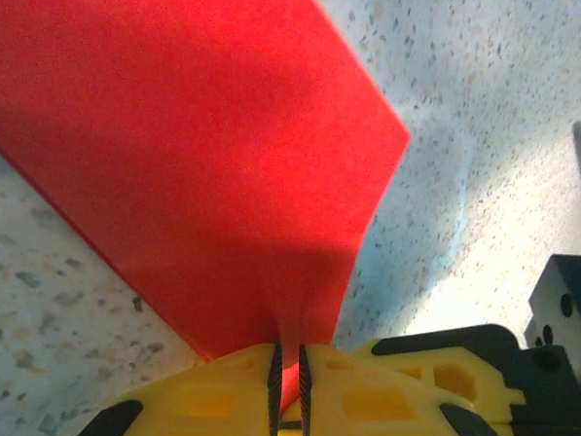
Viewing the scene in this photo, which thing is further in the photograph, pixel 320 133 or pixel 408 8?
pixel 408 8

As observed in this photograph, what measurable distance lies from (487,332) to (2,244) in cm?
11.3

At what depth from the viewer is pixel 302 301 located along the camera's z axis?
9.4 centimetres

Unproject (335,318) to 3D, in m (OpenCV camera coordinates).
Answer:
(0.013, 0.029, 0.108)

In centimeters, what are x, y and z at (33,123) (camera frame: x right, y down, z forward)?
(-3.5, -1.3, 5.1)

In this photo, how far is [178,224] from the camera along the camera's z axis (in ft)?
0.218

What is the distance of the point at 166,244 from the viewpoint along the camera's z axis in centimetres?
6.6

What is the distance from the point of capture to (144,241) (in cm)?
6.4

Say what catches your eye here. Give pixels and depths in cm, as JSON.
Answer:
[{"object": "sheet", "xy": [198, 156], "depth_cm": 6.5}]

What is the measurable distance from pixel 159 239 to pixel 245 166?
0.069 ft

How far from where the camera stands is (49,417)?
2.67 inches

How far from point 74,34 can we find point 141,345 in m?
0.058

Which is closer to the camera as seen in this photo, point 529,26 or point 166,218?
point 166,218

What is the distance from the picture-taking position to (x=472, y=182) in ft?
0.572

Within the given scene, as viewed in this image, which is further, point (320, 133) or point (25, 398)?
point (320, 133)

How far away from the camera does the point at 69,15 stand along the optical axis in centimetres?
4.9

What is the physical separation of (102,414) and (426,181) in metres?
0.127

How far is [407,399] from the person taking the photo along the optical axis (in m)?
0.065
